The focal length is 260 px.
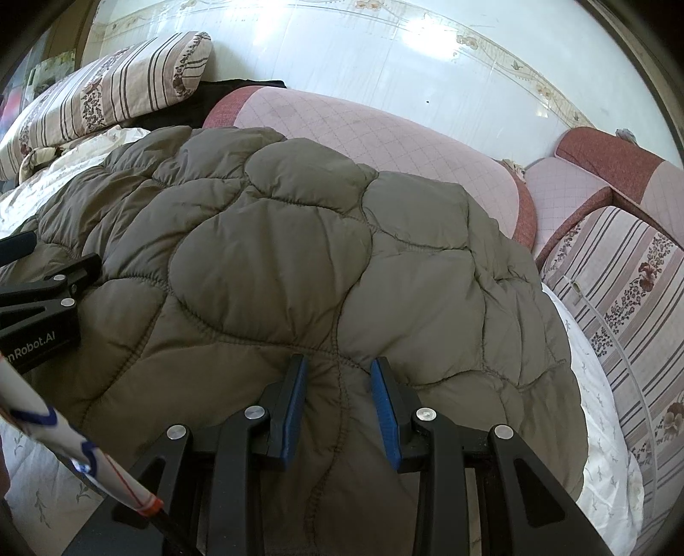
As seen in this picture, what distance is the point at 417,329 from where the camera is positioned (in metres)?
0.135

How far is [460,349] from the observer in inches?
5.24

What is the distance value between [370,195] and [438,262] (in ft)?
0.236

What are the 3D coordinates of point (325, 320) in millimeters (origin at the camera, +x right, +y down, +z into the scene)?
(-6, 13, 133)

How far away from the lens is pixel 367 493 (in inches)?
3.30

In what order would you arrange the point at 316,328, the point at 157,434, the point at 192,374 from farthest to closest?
the point at 316,328
the point at 192,374
the point at 157,434

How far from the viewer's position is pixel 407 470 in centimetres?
6.5

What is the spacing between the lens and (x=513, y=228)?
1.572 ft

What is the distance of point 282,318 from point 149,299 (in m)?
0.064

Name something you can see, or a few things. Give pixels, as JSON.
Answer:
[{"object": "striped cushion", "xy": [624, 300]}]

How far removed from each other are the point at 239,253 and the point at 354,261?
65 mm

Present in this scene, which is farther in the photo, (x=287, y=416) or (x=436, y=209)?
(x=436, y=209)

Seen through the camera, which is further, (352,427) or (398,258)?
(398,258)

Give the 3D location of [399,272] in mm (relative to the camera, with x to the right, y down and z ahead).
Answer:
(37, -14, 153)

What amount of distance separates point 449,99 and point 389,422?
0.823m

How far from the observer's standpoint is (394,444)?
0.070 m

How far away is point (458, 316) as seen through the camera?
0.142 metres

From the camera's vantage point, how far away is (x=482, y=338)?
0.144m
